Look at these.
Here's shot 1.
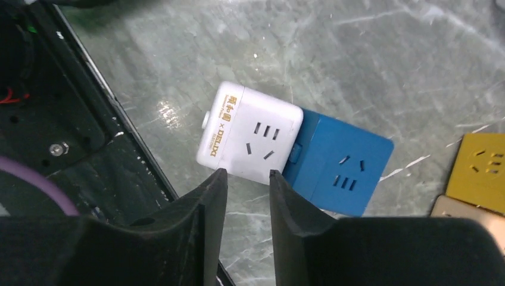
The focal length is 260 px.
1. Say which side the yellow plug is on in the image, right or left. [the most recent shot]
right
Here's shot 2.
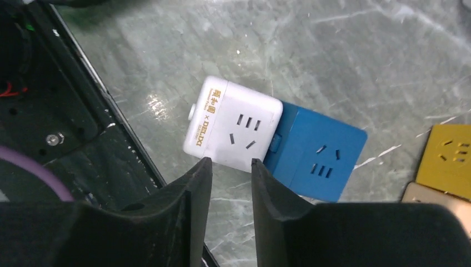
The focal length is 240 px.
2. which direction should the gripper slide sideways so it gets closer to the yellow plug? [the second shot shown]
right
